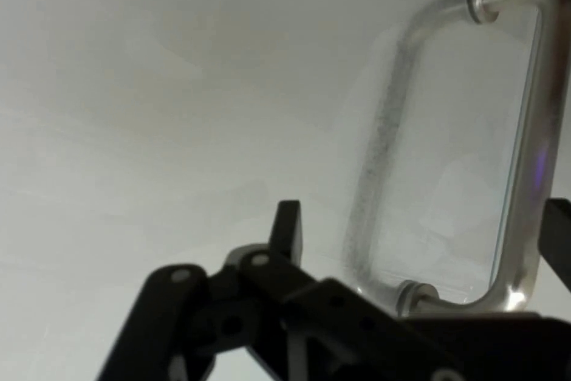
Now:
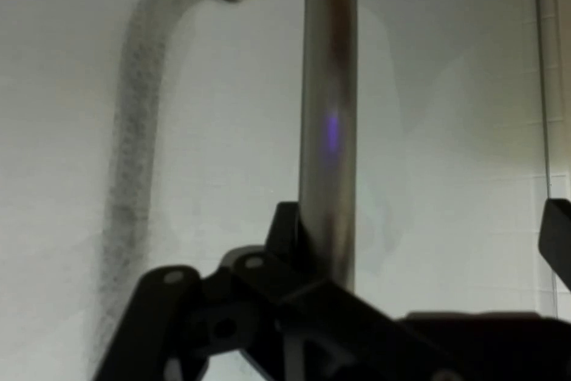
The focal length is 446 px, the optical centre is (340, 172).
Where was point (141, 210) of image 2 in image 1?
[387, 148]
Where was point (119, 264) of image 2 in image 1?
[370, 178]
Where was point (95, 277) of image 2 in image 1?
[357, 181]
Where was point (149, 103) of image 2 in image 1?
[405, 81]
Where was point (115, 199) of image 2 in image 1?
[377, 137]
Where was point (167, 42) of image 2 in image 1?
[424, 44]
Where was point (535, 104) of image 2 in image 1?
out of view
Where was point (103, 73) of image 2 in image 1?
[390, 57]
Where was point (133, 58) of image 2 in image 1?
[405, 51]
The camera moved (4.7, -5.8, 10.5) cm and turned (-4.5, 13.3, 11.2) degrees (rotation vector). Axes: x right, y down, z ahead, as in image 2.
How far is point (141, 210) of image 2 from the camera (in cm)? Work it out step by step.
Match in image 1: (387, 148)
Lens distortion: small
With the camera's turn undone = (387, 148) rotated by (4.5, -13.3, -11.2) degrees = (274, 114)
Parallax in x = 274 - 141 = 133 px
Pixels from centre = 274 - 340 = -66 px
Depth = (focal length × move right - pixels from centre × move ahead) / parallax = (446 × 4.7 - (-66) × 10.5) / 133 = (2096.2 - (-693)) / 133 = 2789.2 / 133 = 21.0 cm
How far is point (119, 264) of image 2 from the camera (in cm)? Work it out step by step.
Match in image 1: (370, 178)
Lens distortion: small
With the camera's turn undone = (370, 178) rotated by (4.5, -13.3, -11.2) degrees = (263, 147)
Parallax in x = 263 - 119 = 144 px
Pixels from centre = 263 - 340 = -77 px
Depth = (focal length × move right - pixels from centre × move ahead) / parallax = (446 × 4.7 - (-77) × 10.5) / 144 = (2096.2 - (-808.5)) / 144 = 2904.7 / 144 = 20.2 cm
